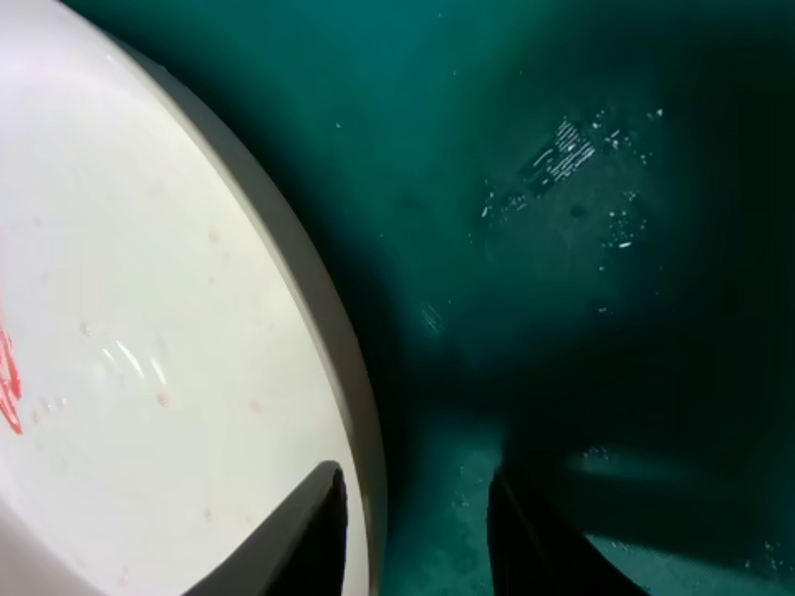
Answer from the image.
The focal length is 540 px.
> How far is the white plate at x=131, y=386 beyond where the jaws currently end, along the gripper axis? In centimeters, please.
Approx. 3.3 cm.
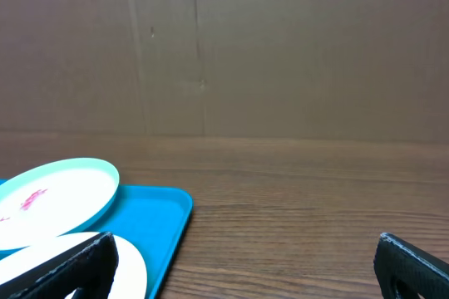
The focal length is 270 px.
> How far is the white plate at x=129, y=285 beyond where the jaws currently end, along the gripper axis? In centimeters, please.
Approx. 11.7 cm.
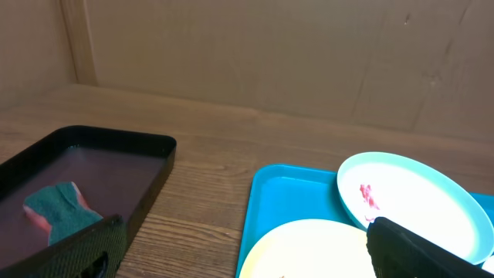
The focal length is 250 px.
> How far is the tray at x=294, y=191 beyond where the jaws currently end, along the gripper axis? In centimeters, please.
Approx. 22.2 cm.
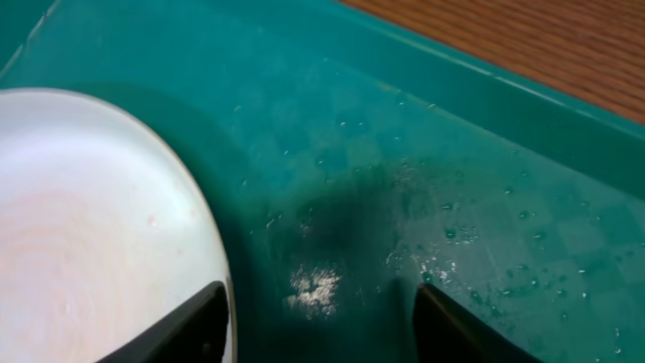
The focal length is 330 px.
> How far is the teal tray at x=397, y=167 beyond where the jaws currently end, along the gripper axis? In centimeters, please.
Approx. 4.4 cm.
